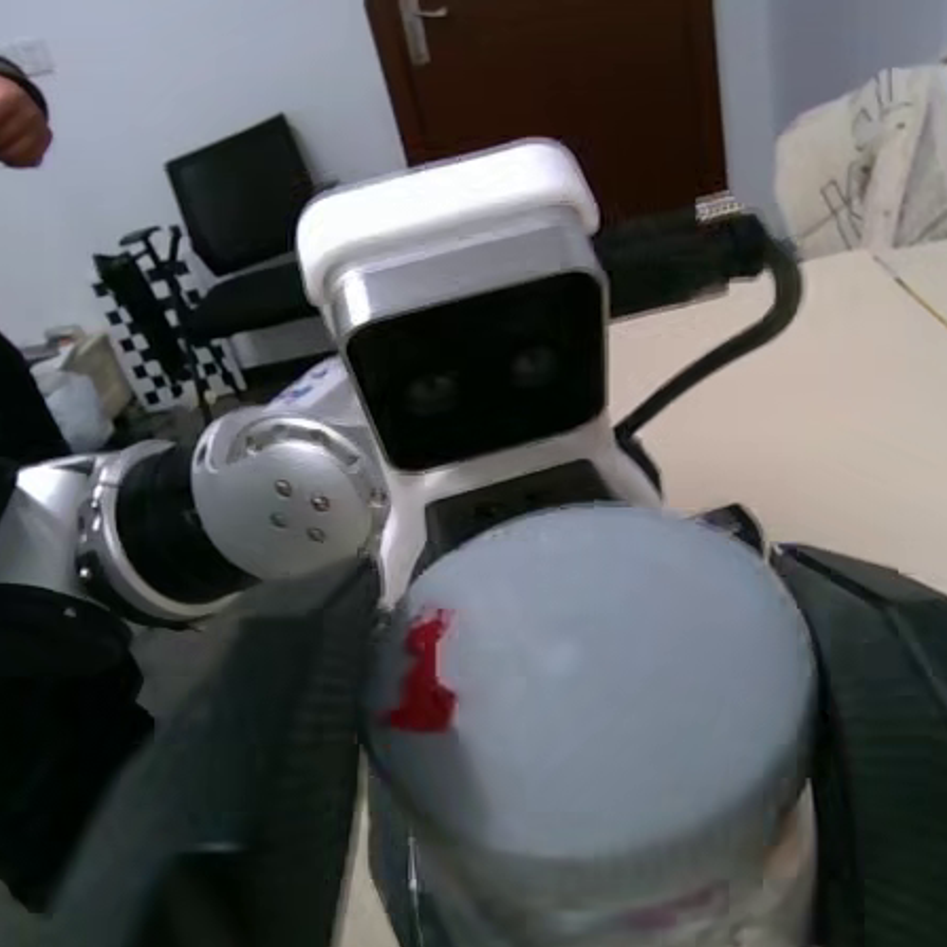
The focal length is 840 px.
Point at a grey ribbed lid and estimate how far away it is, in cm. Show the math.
Pixel: (626, 656)
Edges: (373, 680), (808, 726)
Size in pixels = √((808 - 373)² + (726 - 680)²) = 437 px
True size ≈ 4.3 cm
Depth = focal length × true size / size in pixels = 840 × 4.3 / 437 = 8.3 cm
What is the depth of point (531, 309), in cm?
12.6
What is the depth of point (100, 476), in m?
0.29
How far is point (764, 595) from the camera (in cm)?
8.6
